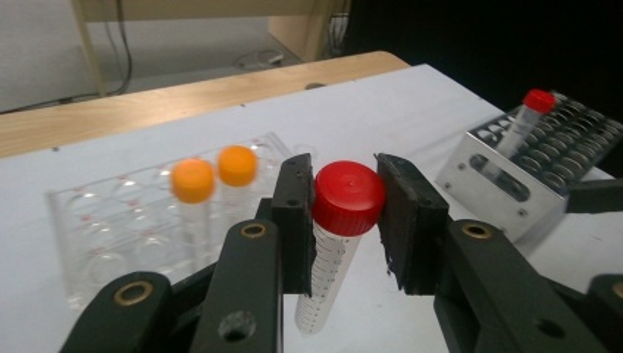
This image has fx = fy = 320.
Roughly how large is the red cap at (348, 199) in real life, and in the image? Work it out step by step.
Real span ≈ 2.4 cm
Edges: (343, 236), (354, 161)
Apparent span = √((354 − 343)² + (236 − 161)²) = 76 px
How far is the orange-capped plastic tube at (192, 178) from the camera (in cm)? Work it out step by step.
Real span ≈ 2.1 cm
Edges: (192, 159), (192, 202)
Apparent span = 202 − 159 = 43 px
Distance from the camera = focal length × real span / apparent span = 320 × 2.1 / 43 = 15.6 cm
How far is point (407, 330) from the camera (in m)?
0.24
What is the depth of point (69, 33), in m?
1.78
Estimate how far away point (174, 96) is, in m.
0.43
